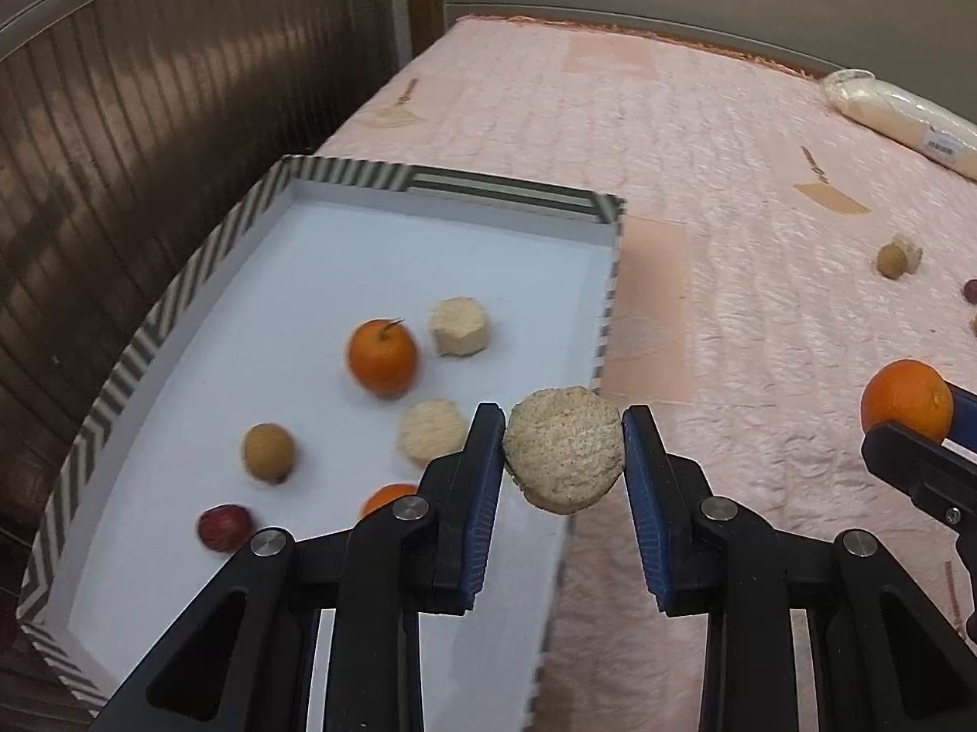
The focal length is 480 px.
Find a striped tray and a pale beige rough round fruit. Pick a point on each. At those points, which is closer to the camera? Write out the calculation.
Striped tray: pixel (443, 183), depth ≈ 26.6 cm
Pale beige rough round fruit: pixel (565, 458), depth ≈ 10.5 cm
Compare the depths: 10.5 < 26.6
Answer: pale beige rough round fruit
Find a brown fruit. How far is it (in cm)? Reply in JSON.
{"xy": [890, 261], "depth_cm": 28.2}
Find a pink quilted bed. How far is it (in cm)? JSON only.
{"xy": [761, 236], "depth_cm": 30.2}
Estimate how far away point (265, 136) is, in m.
0.43
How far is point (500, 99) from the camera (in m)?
0.40
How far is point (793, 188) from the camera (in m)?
0.35
